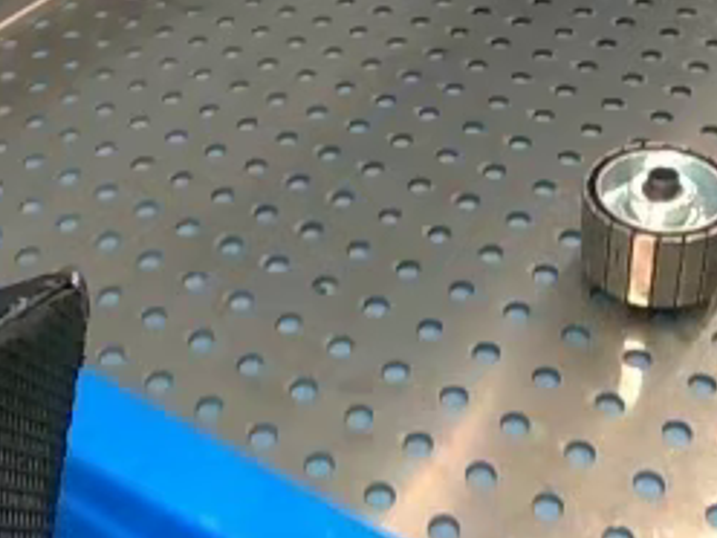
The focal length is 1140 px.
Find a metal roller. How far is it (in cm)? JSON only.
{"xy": [660, 206], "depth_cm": 25.9}
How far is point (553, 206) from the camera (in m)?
0.30
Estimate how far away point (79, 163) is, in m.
0.33
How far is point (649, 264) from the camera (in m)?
0.26
